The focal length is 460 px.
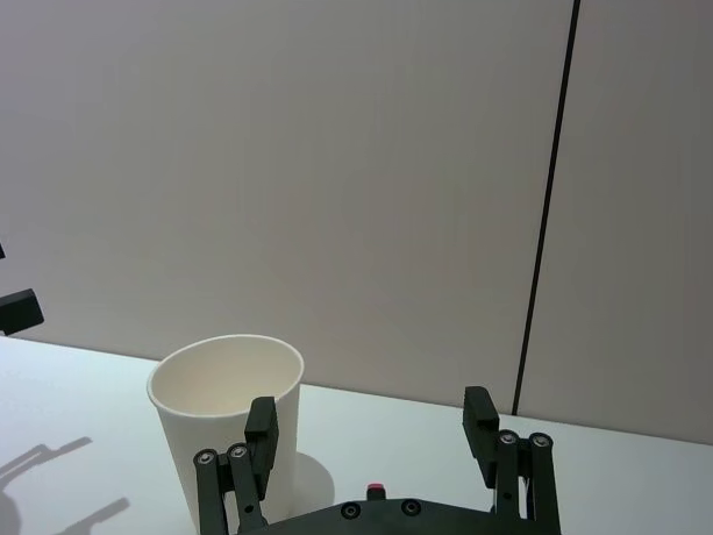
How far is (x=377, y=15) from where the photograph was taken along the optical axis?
322mm

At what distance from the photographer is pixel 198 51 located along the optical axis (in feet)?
1.19

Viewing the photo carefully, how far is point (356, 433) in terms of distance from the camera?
1.263ft

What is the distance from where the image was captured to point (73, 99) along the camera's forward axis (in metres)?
0.40

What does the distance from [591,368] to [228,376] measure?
0.29 meters

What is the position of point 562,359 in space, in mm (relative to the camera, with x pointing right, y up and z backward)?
(170, -76, -374)

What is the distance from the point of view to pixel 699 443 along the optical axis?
0.37m

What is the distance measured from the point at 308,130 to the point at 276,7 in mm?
90

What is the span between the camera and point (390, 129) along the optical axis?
347mm

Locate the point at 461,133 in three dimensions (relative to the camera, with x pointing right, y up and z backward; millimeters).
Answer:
(77, 99, -335)

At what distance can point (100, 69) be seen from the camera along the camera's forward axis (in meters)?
0.39

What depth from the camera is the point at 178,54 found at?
0.37 m

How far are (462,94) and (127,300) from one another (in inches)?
14.82

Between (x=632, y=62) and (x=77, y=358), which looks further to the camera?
(x=77, y=358)

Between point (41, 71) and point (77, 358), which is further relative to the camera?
point (77, 358)

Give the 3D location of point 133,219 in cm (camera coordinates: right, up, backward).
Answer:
(-21.1, 4.6, -43.3)

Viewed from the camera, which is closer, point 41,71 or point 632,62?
point 632,62

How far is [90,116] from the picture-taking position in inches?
16.03

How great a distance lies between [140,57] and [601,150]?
36.5cm

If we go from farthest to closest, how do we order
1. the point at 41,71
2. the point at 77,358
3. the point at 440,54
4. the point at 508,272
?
1. the point at 77,358
2. the point at 41,71
3. the point at 508,272
4. the point at 440,54

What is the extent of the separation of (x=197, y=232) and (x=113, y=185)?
0.09 m

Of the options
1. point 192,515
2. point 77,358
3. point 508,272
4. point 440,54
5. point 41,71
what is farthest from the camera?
point 77,358
